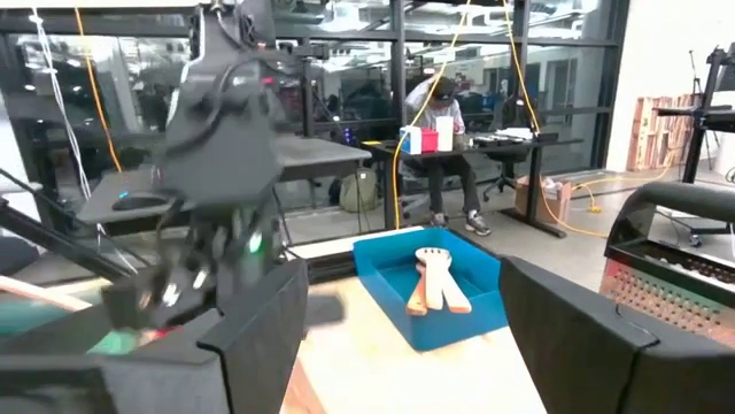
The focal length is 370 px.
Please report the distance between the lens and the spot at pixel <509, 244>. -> approx. 2.94 m
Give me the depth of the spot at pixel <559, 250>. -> approx. 2.79 m
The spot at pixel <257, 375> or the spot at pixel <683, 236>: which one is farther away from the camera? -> the spot at pixel <683, 236>
